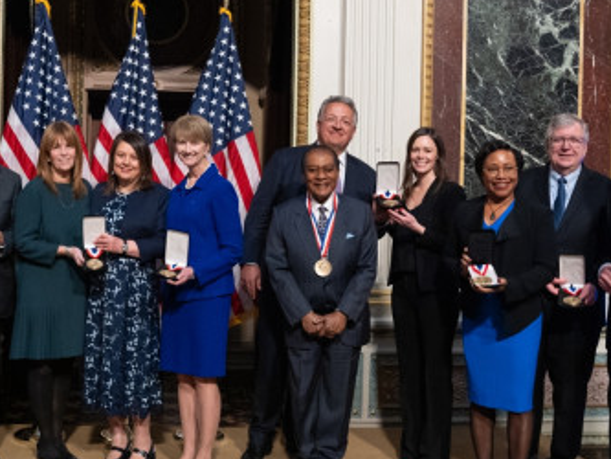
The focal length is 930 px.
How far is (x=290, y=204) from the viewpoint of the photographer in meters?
4.28

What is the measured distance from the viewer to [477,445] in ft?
13.8

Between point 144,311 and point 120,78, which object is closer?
point 144,311

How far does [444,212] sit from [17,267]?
2096 mm

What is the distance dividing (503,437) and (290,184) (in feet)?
7.11

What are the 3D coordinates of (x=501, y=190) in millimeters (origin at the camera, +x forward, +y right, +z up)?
(4041, 825, 166)

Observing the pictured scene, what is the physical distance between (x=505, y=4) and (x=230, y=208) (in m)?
2.92

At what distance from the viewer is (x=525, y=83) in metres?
6.29

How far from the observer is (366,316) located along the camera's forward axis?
4498 millimetres

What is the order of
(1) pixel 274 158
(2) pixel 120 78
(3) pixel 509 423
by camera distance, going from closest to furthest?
(3) pixel 509 423 → (1) pixel 274 158 → (2) pixel 120 78

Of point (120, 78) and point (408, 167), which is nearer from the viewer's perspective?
point (408, 167)

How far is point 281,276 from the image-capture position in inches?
166

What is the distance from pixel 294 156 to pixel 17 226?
4.80ft

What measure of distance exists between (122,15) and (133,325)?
4696 millimetres

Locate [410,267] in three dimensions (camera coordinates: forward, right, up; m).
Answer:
(4.73, 0.52, -0.19)

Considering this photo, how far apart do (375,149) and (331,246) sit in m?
1.97

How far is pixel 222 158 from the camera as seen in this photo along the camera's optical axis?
6.00 meters

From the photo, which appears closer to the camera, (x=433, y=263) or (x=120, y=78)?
(x=433, y=263)

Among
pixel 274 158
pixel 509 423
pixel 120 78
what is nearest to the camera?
pixel 509 423

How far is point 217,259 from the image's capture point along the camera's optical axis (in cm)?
425

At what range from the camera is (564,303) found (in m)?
3.97

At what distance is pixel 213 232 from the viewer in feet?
14.1

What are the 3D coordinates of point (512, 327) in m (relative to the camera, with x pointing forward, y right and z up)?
(4.02, 0.87, -0.41)
